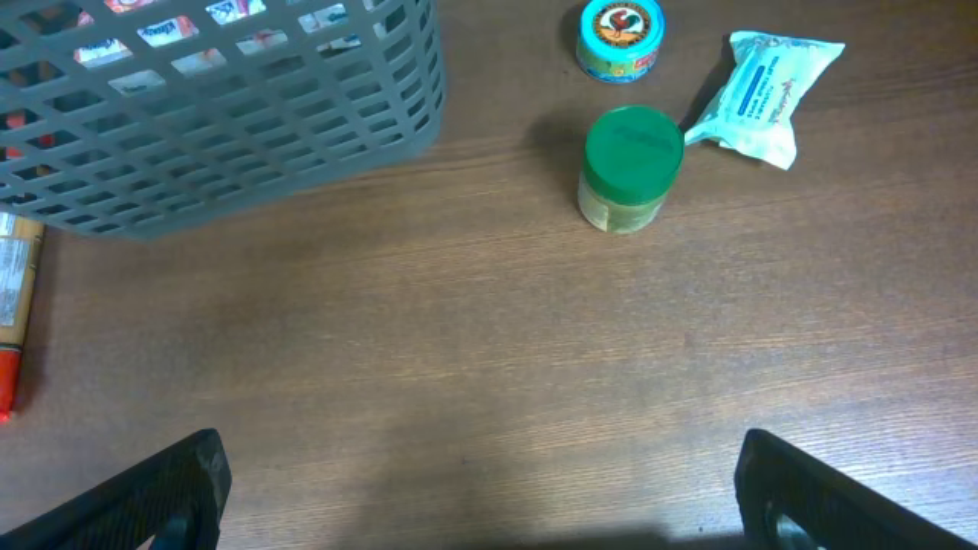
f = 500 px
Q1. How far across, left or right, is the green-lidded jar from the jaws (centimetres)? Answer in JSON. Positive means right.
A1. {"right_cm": 9.9}

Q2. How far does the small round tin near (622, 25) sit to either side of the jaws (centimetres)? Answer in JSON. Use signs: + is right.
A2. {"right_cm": 11.7}

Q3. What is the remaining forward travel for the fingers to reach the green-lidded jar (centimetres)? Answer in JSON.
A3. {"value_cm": 27.0}

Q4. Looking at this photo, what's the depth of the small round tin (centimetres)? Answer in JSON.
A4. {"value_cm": 42.7}

